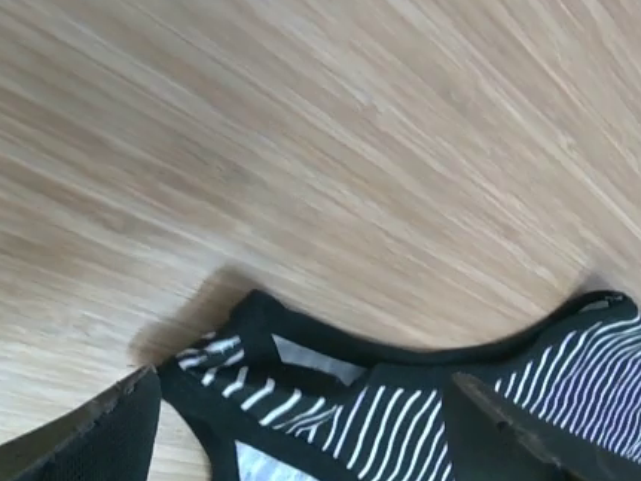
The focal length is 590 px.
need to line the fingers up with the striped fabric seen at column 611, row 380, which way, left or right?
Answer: right
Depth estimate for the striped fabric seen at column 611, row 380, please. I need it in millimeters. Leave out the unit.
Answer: 347
